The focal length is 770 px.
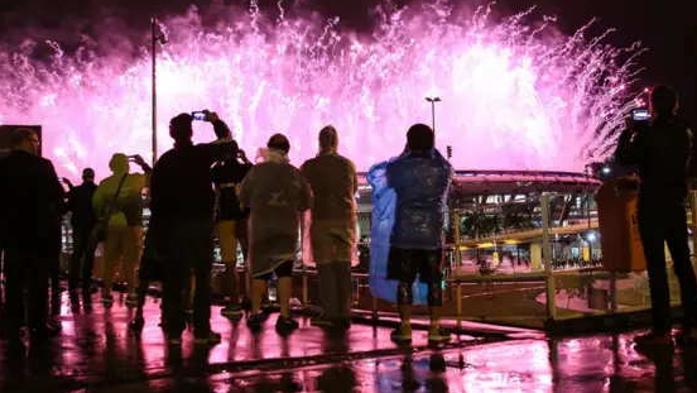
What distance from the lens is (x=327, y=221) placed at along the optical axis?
23.5ft

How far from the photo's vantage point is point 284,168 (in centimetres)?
690

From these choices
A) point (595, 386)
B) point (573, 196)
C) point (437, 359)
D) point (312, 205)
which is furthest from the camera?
point (573, 196)

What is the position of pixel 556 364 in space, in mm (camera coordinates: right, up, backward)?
(1471, -1190, -5436)

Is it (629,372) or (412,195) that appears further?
(412,195)

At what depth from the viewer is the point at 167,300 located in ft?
20.4

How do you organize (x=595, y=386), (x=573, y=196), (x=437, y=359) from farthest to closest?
(x=573, y=196)
(x=437, y=359)
(x=595, y=386)

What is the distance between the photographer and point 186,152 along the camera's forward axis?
20.3ft

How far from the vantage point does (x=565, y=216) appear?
16372 mm

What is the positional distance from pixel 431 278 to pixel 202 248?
1.89m

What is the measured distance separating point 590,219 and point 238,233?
4824mm

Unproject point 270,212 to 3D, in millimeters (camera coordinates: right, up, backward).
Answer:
(-695, -147, -6848)

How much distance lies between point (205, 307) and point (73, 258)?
504cm

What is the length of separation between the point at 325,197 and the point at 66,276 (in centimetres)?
953

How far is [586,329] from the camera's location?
23.4ft

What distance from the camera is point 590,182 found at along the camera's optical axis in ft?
258

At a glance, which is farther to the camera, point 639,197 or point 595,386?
point 639,197

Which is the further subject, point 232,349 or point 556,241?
point 556,241

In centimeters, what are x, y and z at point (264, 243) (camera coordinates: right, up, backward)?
(-76, -42, -690)

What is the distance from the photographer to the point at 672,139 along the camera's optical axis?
6.04m

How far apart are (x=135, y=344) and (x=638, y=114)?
4.59 meters

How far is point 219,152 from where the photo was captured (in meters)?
6.32

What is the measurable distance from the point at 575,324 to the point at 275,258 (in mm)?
2836
